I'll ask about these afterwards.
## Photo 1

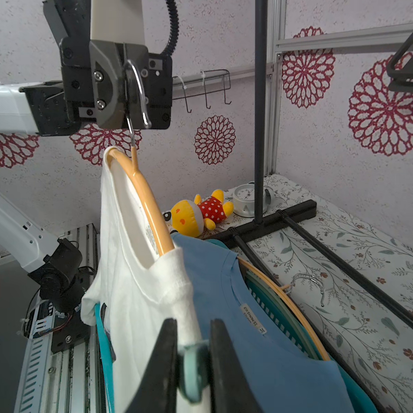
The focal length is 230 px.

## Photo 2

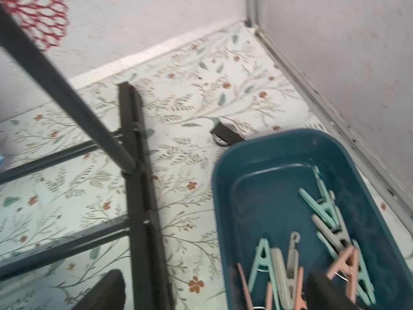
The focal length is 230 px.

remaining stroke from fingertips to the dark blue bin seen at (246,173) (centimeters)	23.0
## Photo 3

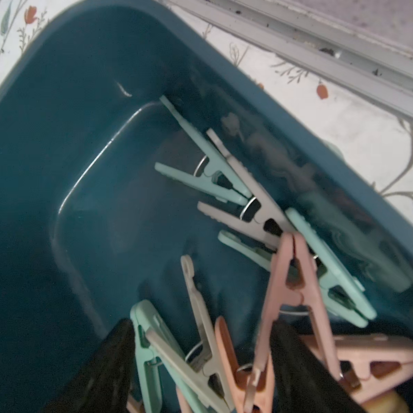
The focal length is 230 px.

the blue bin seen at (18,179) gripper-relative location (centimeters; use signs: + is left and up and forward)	+11.0, +3.8, +6.5
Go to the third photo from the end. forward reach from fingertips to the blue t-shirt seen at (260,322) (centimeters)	15.8
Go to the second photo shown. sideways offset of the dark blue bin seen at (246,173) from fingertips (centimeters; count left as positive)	-4.2
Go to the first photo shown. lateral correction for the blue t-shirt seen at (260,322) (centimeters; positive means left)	-9.1
